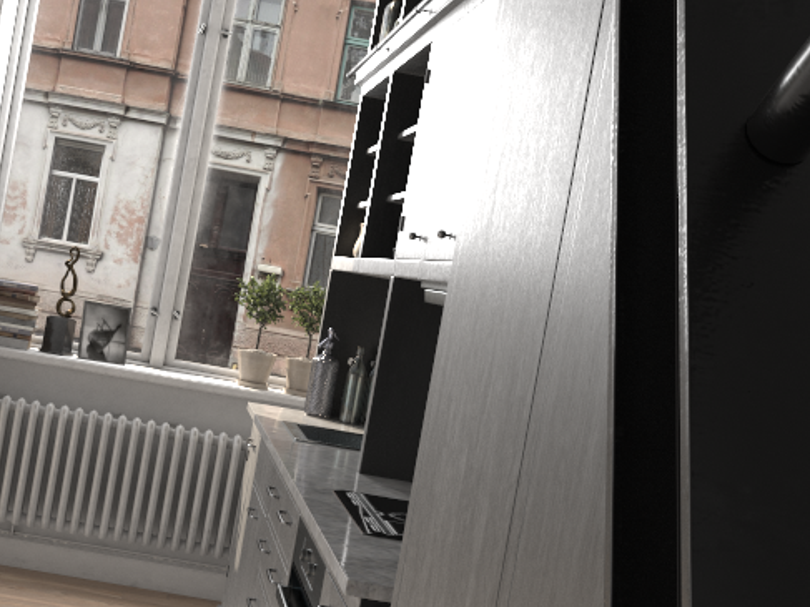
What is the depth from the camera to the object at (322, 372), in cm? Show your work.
Edges: (328, 326), (319, 418)
Real size across the line of sight ≈ 36.3 cm
Size in pixels = √((328 − 319)² + (418 − 326)²) = 92 px
Focal length ≈ 1470 px
Distance from the camera = focal length × real size / size in pixels = 1470 × 36.3 / 92 = 580.0 cm
